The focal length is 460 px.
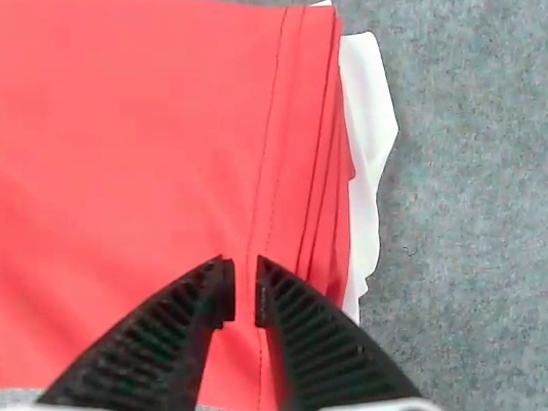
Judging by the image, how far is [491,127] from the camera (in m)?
0.216

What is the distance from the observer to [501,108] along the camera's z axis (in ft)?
0.705

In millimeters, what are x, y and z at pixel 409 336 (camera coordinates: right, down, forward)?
(65, 63, 226)

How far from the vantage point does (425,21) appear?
207mm

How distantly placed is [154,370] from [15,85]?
136mm

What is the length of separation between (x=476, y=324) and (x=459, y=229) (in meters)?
0.048

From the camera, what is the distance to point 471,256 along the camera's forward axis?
0.223 m

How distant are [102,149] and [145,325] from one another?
3.58 inches

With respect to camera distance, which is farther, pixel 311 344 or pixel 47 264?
pixel 47 264

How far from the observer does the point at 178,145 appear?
170 millimetres

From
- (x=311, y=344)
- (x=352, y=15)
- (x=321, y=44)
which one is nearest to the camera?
(x=311, y=344)

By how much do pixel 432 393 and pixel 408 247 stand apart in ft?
0.246

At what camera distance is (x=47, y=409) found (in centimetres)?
7.5

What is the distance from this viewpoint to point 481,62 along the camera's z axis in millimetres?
211

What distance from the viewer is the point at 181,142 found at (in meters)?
0.170

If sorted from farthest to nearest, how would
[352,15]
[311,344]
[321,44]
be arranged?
[352,15] → [321,44] → [311,344]

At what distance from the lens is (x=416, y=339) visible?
0.227 metres

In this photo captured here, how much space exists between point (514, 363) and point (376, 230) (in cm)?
10.8

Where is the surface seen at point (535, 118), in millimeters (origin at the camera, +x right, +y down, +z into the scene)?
(119, -40, 217)

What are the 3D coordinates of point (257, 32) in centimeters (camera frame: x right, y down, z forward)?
(-0.6, -6.3, 16.9)

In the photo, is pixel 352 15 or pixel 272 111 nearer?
pixel 272 111

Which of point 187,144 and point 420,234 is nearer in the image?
point 187,144
